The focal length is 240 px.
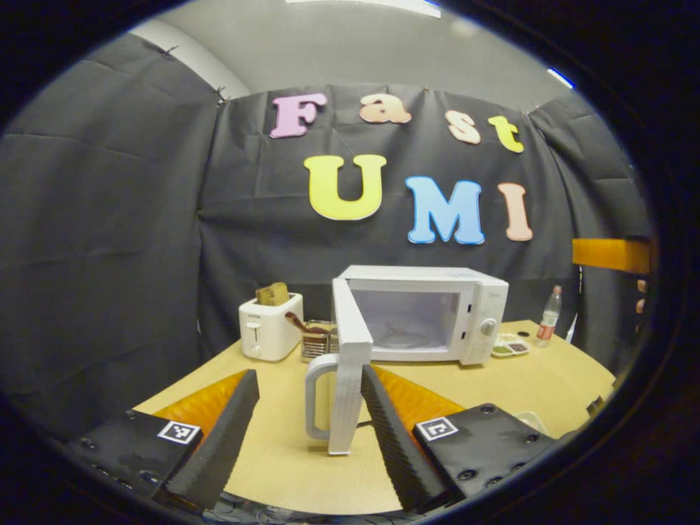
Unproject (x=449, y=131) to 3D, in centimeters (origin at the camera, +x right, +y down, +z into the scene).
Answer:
(53.3, -72.9, 91.6)

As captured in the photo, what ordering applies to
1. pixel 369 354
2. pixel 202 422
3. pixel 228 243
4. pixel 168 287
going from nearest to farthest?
pixel 202 422 → pixel 369 354 → pixel 168 287 → pixel 228 243

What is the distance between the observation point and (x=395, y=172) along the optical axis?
937 millimetres

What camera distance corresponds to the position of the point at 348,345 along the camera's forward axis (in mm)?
199

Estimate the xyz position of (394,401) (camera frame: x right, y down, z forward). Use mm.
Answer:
(26, 78, 97)

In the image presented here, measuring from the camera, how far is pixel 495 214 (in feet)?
3.05

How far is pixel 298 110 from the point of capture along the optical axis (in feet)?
3.07

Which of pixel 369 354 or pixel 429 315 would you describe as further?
pixel 429 315

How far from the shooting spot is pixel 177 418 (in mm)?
58

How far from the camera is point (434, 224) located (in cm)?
94.1

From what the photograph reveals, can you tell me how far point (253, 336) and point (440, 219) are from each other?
86.9cm

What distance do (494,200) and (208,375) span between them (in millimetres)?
1318

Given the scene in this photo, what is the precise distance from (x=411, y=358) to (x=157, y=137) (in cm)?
125.1

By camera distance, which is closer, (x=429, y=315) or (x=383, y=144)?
(x=429, y=315)

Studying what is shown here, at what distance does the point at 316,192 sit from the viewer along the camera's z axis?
91.6 centimetres

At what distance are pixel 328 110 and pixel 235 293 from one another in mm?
1104

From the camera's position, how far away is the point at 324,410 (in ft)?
1.22

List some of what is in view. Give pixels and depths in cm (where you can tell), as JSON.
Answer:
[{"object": "white microwave oven", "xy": [425, 313], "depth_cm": 69.7}, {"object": "clear plastic bottle", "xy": [546, 318]}, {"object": "white toaster", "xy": [270, 327], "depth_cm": 53.8}, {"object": "pale wooden table", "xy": [279, 451]}]
